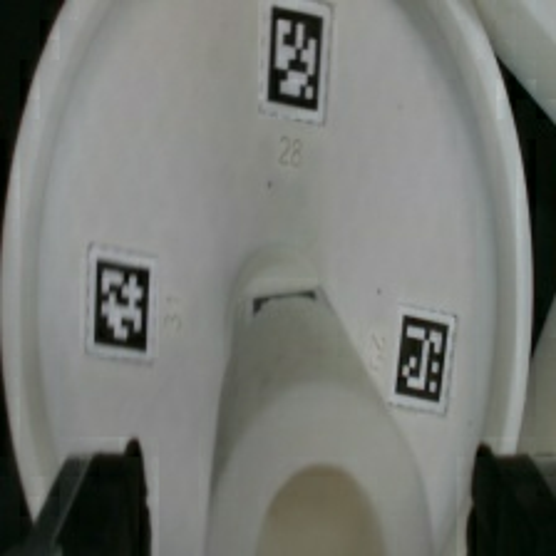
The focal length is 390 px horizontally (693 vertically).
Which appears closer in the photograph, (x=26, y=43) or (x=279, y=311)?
(x=279, y=311)

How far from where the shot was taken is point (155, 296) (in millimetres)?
157

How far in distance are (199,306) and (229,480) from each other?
0.094 metres

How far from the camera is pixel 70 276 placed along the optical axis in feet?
0.502

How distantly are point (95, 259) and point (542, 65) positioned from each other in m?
0.173

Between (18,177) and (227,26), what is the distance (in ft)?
0.260

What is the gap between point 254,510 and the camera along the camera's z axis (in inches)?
2.76

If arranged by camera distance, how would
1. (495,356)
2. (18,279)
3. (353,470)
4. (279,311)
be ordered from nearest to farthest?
(353,470)
(279,311)
(18,279)
(495,356)

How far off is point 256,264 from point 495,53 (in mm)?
106

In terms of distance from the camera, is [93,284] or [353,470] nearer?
[353,470]

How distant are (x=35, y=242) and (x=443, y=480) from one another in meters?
0.176

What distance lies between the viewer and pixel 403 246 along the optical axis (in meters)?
0.164

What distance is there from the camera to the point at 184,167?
6.00 inches

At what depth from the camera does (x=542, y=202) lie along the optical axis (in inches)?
6.71

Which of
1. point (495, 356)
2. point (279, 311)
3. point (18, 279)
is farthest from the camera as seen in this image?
point (495, 356)

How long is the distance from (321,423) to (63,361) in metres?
0.128

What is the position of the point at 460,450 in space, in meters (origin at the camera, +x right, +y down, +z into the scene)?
(0.080, 0.044, 0.175)

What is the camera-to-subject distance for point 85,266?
0.153m

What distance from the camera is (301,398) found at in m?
0.069

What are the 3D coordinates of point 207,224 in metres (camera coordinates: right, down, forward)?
(-0.030, -0.011, 0.156)

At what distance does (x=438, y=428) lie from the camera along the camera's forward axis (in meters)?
0.174

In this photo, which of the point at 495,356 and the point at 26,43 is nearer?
the point at 26,43

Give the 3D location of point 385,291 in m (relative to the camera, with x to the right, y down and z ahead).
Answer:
(0.044, 0.004, 0.165)
